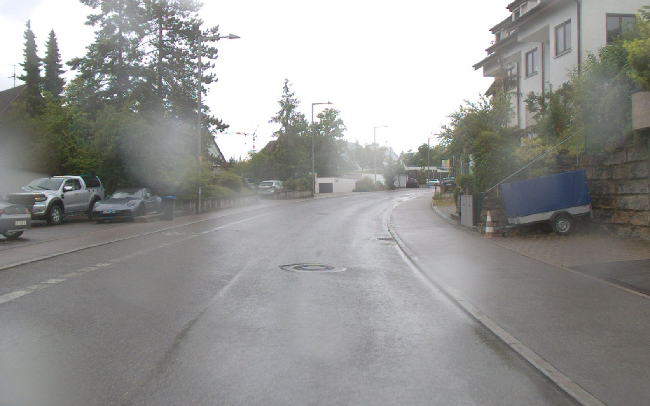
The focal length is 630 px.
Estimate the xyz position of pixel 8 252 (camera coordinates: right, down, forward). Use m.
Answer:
(-6.97, 1.03, 13.74)

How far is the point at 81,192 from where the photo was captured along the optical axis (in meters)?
25.5

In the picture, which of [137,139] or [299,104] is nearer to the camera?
[137,139]

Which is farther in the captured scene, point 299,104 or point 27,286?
point 299,104

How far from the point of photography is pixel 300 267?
40.0 ft

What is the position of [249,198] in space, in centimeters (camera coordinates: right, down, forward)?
(-479, -27, 3958)

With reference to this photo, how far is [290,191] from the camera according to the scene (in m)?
50.4

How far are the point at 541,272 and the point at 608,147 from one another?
331 inches

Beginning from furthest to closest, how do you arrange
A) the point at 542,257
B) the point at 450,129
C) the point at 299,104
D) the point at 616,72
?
the point at 299,104, the point at 450,129, the point at 616,72, the point at 542,257

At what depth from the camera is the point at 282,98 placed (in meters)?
58.9

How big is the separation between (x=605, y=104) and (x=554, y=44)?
12.5 m

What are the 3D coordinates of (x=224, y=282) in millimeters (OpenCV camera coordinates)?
(-1658, 1254, 10378)

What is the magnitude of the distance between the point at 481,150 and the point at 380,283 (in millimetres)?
12901

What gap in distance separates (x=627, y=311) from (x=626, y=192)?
1002cm

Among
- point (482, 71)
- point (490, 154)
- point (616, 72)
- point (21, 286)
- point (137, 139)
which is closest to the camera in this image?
point (21, 286)

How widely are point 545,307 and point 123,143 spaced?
77.9 feet

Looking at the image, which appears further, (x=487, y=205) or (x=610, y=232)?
(x=487, y=205)

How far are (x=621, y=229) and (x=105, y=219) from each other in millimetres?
17678

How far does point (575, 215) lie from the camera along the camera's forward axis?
17832 millimetres

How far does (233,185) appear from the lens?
37.9 m

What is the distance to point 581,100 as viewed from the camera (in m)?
19.2

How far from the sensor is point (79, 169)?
30.3 meters

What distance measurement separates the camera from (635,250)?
12933 millimetres
